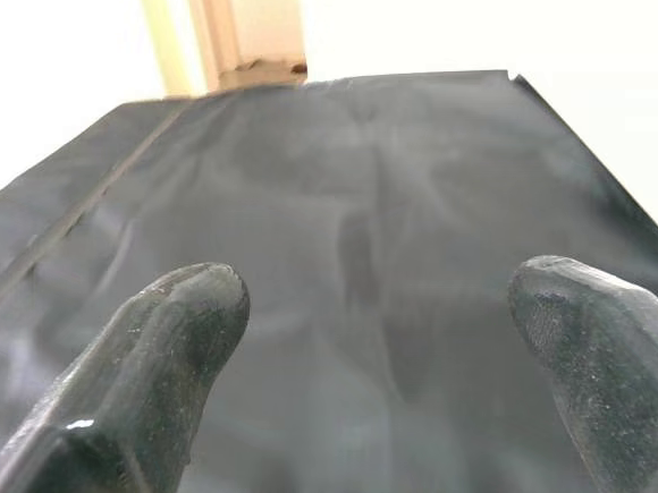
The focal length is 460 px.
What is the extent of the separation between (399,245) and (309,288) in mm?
70

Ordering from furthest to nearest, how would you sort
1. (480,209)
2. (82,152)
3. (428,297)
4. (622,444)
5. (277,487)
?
(82,152)
(480,209)
(428,297)
(277,487)
(622,444)

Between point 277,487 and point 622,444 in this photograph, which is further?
point 277,487

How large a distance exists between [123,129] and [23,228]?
0.22 metres

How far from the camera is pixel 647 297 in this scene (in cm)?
7.1

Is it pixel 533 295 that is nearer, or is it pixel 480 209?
pixel 533 295

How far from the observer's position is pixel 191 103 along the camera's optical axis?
61.5 cm

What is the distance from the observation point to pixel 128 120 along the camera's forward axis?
0.58m

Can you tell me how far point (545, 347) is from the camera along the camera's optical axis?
88mm

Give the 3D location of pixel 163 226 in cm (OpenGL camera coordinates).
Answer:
(-12.3, 1.5, -35.1)

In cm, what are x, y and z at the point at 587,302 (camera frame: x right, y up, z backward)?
(4.2, -0.9, -7.4)

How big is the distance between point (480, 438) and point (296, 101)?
1.619ft

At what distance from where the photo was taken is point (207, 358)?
0.08m

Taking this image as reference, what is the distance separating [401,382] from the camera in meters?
0.21

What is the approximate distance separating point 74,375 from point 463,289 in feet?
0.75

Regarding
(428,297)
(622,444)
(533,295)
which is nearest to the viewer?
(622,444)

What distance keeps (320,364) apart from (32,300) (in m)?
0.20

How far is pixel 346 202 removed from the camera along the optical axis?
35.5 centimetres

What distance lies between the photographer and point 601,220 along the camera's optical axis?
1.015 feet

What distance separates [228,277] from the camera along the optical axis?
0.09 m

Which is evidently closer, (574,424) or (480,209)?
(574,424)

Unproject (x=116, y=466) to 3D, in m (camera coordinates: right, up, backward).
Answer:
(-0.027, -0.028, -0.058)

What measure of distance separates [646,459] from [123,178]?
45.1cm
